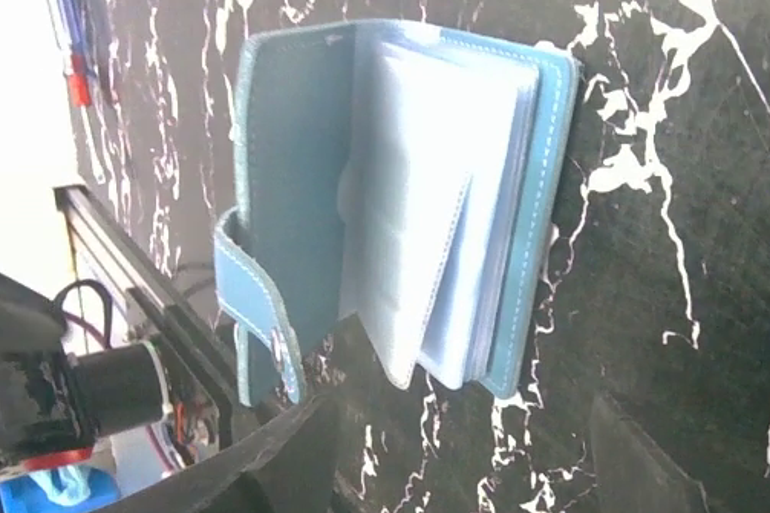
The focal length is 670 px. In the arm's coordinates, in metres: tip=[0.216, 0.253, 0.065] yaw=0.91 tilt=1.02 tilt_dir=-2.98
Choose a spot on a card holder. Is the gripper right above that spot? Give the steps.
Card holder: at (412, 198)
Going straight down, the gripper lands at: (612, 356)
Error right in the image ≈ -0.059 m
Error up in the image ≈ 0.040 m
Image right, in the arm's axes = (cos(yaw), sin(yaw)) = (cos(0.91), sin(0.91)) = (0.614, 0.790)
Image up, in the arm's axes = (-sin(yaw), cos(yaw)) = (-0.790, 0.614)
Move = error right × image right + error up × image up = -0.059 × (0.614, 0.790) + 0.040 × (-0.790, 0.614) = (-0.068, -0.022) m
New position = tip + move = (0.216, 0.253) + (-0.068, -0.022) = (0.148, 0.231) m
Length of the move = √((-0.068)² + (-0.022)²) = 0.071 m
Lined up (within 0.02 m)? 0.071 ≥ 0.02, so no
